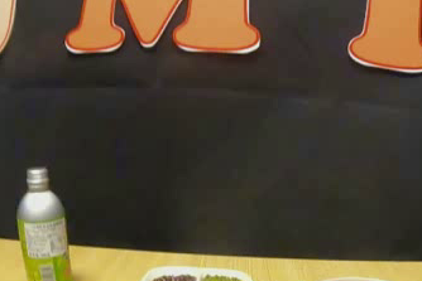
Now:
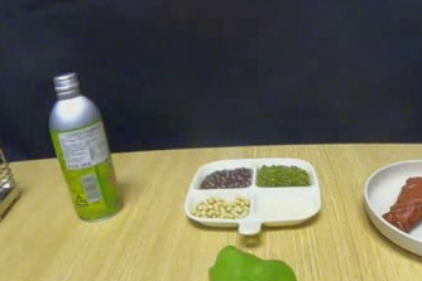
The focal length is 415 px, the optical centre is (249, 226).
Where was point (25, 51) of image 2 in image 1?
[4, 129]
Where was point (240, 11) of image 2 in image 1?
[204, 123]
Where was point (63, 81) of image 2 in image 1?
[35, 174]
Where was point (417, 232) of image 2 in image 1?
out of view
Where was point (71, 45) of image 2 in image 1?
[47, 132]
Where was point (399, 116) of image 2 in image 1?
[340, 230]
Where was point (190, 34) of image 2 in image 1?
[156, 139]
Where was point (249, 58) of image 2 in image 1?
[207, 168]
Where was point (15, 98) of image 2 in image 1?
out of view
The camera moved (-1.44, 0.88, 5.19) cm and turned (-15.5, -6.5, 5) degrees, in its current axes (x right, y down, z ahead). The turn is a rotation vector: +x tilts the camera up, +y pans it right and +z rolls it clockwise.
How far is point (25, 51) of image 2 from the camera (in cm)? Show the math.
Same point in image 1: (4, 129)
Lens distortion: too large to triangulate
Depth ≈ 67.2 cm
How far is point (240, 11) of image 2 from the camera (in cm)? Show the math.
Same point in image 1: (204, 123)
Lens distortion: too large to triangulate
Depth ≈ 59.4 cm
